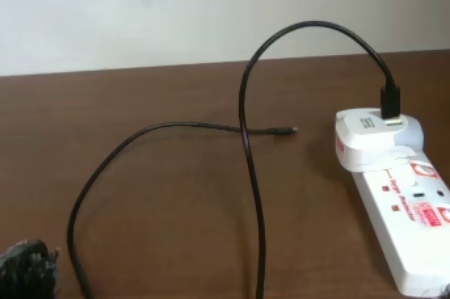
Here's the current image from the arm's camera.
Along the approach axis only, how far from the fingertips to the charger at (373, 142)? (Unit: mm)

about 232 mm

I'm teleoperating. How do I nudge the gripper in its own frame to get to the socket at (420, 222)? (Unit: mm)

113 mm right; 126 mm down; 169 mm forward

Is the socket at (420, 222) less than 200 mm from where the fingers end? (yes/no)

no

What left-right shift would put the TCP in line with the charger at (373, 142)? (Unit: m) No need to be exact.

0.09 m right

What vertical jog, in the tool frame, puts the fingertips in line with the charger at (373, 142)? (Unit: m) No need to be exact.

0.10 m down

